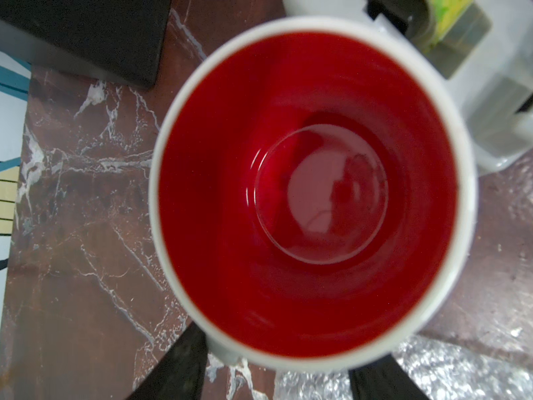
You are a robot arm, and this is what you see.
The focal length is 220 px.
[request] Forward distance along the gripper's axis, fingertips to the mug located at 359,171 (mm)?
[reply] About 53 millimeters.
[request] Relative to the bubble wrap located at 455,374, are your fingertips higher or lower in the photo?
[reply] Higher.
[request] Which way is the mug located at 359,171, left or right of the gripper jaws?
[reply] Right.
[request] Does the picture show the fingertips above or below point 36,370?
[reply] Above.
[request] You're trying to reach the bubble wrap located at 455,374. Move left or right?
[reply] Right.
